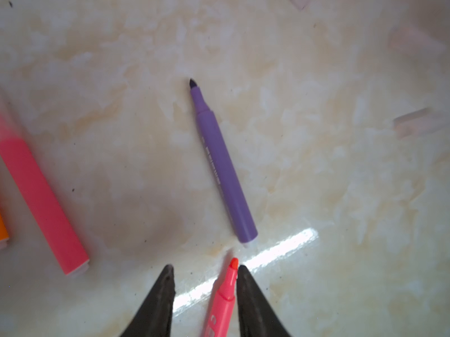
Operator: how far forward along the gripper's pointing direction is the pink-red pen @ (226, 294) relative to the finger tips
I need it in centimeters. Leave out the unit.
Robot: 2.3
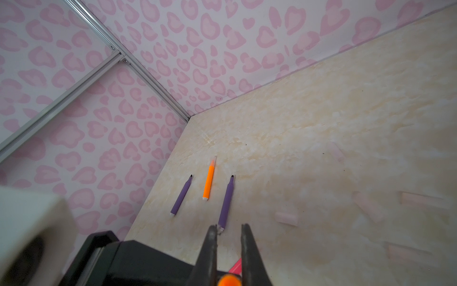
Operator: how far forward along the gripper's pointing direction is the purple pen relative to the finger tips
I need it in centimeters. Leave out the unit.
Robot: 30.7
